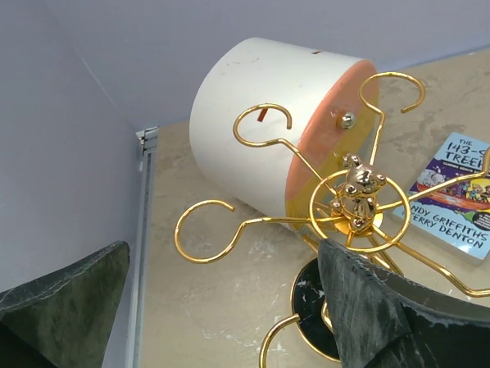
Vertical direction in the photo, the disc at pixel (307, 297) to the white cylinder: up.
The white cylinder is out of line with the gripper, and to fix that it must be moved in the image to the left.
To align with the gripper, the disc must be shifted in the image frame to the left.
